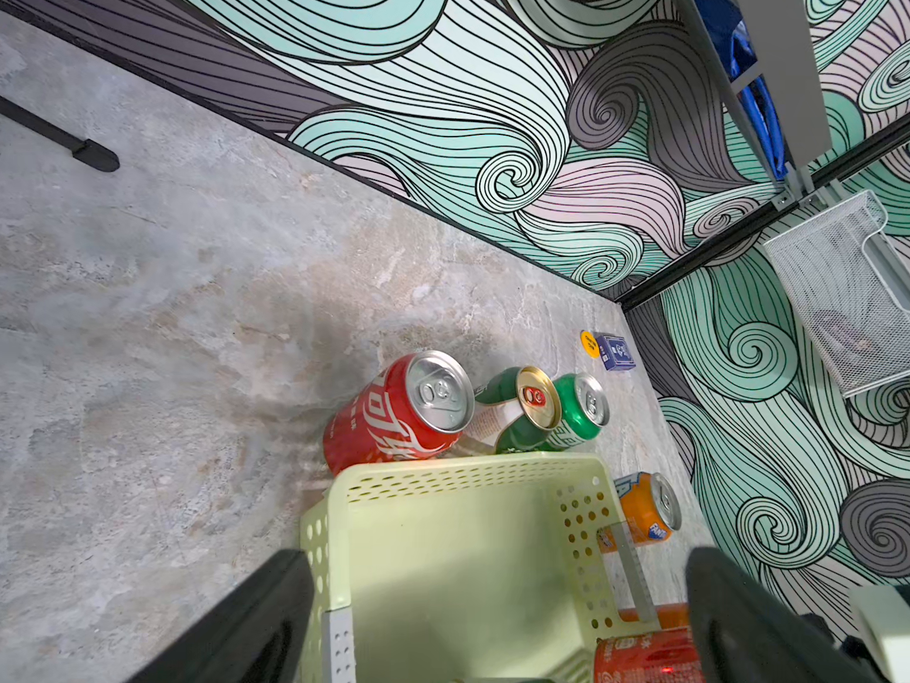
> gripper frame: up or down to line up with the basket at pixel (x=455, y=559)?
down
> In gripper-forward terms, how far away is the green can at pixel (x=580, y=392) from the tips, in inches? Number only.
10
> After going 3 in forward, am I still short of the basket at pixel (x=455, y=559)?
Yes
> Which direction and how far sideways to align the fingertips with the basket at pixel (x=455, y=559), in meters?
left by 0.04
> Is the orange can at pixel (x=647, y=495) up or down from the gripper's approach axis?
down
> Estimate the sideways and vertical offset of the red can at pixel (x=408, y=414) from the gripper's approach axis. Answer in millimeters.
left by 53, then down by 55
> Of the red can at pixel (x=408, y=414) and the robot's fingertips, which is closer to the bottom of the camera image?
The robot's fingertips
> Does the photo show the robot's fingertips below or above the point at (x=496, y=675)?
Above
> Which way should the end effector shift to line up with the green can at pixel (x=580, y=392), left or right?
right
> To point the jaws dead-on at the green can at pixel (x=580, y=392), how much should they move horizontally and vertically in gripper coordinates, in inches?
right by 3, then down by 5
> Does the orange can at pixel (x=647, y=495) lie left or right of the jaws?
right
